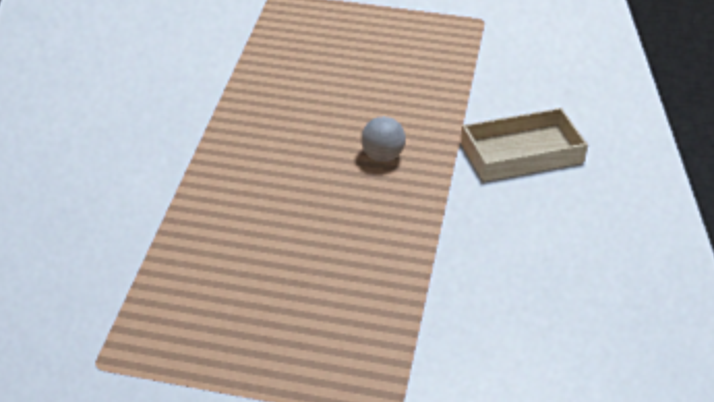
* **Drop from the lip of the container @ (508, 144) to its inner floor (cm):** 2 centimetres
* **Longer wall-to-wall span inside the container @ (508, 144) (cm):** 9 centimetres
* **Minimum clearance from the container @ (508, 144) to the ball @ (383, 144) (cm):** 5 centimetres
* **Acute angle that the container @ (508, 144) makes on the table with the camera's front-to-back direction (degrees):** 71 degrees
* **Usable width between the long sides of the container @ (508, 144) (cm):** 5 centimetres
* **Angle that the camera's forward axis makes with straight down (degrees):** 48 degrees
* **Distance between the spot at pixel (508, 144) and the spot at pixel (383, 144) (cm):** 12 centimetres
